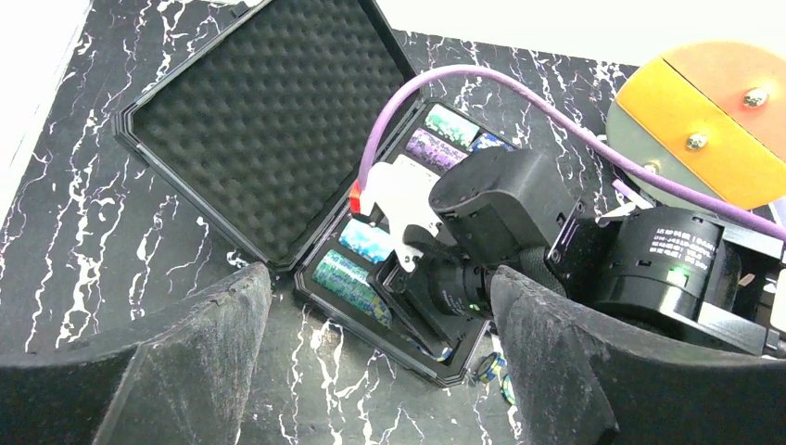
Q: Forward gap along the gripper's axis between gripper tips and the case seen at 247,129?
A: 0.259 m
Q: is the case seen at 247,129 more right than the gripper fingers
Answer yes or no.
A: No
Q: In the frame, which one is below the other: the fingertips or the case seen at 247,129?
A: The fingertips
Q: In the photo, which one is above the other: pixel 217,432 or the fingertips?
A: The fingertips
